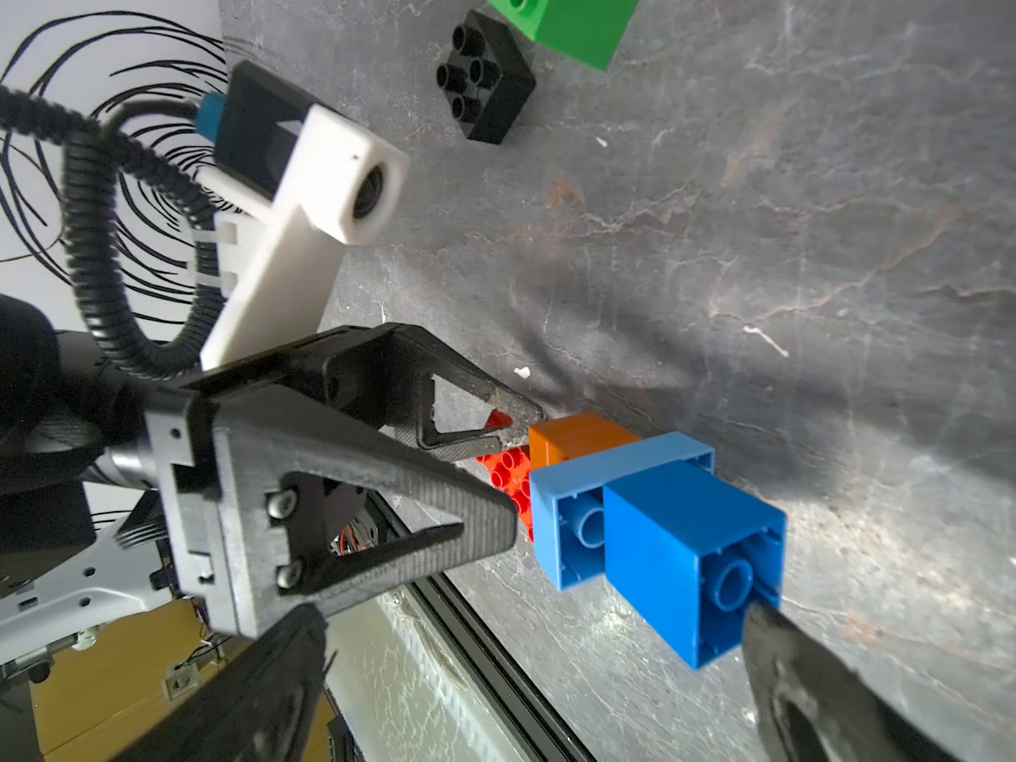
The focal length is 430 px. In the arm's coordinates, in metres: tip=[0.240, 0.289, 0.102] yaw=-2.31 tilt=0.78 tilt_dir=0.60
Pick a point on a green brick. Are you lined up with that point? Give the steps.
Green brick: pixel (578, 27)
Where the gripper would land, going straight down: (628, 542)
Gap right in the image ≈ -0.052 m
Gap up in the image ≈ 0.137 m
Image right, in the arm's axes = (cos(yaw), sin(yaw)) = (cos(-2.31), sin(-2.31)) = (-0.674, -0.739)
Image up, in the arm's axes = (-sin(yaw), cos(yaw)) = (0.739, -0.674)
Move = gap right × image right + gap up × image up = -0.052 × (-0.674, -0.739) + 0.137 × (0.739, -0.674) = (0.136, -0.054) m
New position = tip + move = (0.240, 0.289) + (0.136, -0.054) = (0.376, 0.235) m
Length of the move = √(0.136² + (-0.054)²) = 0.146 m
Lined up (within 0.02 m)? 0.146 ≥ 0.02, so no
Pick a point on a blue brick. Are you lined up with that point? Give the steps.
Blue brick: pixel (696, 535)
Where the gripper would land, going straight down: (628, 542)
Gap right in the image ≈ 0.018 m
Gap up in the image ≈ 0.013 m
Image right, in the arm's axes = (cos(yaw), sin(yaw)) = (cos(-2.31), sin(-2.31)) = (-0.674, -0.739)
Image up, in the arm's axes = (-sin(yaw), cos(yaw)) = (0.739, -0.674)
Move = gap right × image right + gap up × image up = 0.018 × (-0.674, -0.739) + 0.013 × (0.739, -0.674) = (-0.003, -0.022) m
New position = tip + move = (0.240, 0.289) + (-0.003, -0.022) = (0.237, 0.267) m
Length of the move = √((-0.003)² + (-0.022)²) = 0.022 m
Lined up (within 0.02 m)? 0.022 ≥ 0.02, so no
